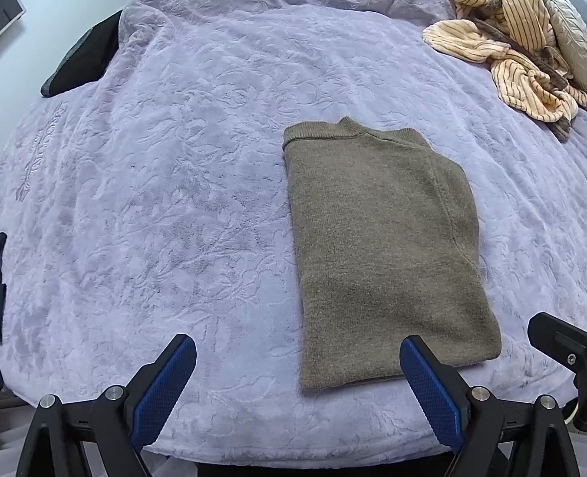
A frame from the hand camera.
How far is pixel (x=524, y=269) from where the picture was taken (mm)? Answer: Estimated at 257 mm.
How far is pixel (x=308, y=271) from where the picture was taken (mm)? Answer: Estimated at 222 mm.
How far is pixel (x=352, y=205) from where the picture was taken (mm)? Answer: Estimated at 240 mm.
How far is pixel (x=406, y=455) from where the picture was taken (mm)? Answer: Estimated at 203 mm.
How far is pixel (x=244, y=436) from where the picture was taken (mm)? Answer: Estimated at 199 mm.
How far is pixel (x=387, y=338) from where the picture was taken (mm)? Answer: Estimated at 212 mm.
